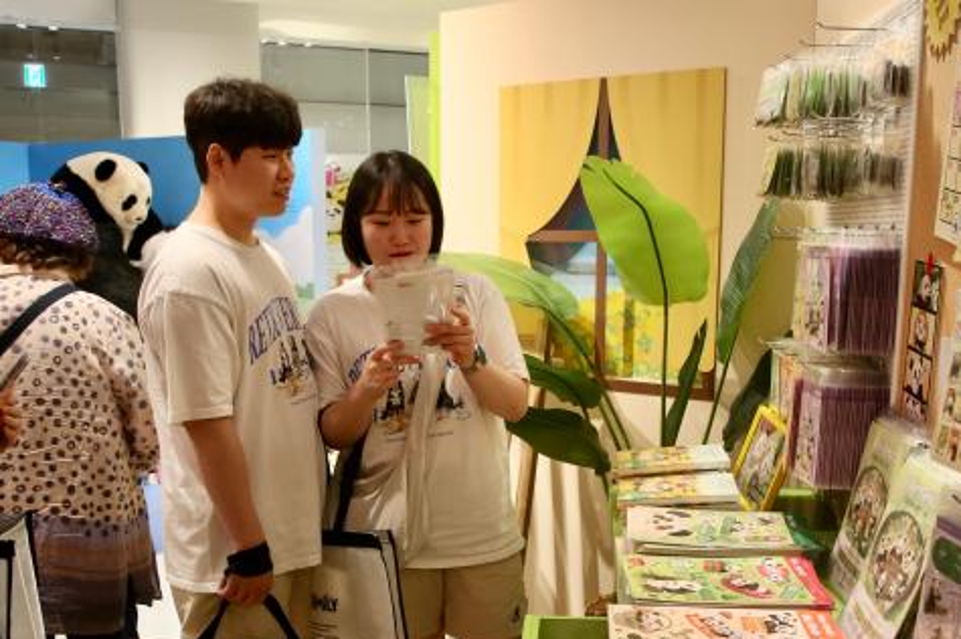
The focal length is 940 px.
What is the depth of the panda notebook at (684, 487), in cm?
220.3
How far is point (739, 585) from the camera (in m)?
1.699
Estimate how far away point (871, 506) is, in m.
1.780
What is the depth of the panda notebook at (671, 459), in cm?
244.7
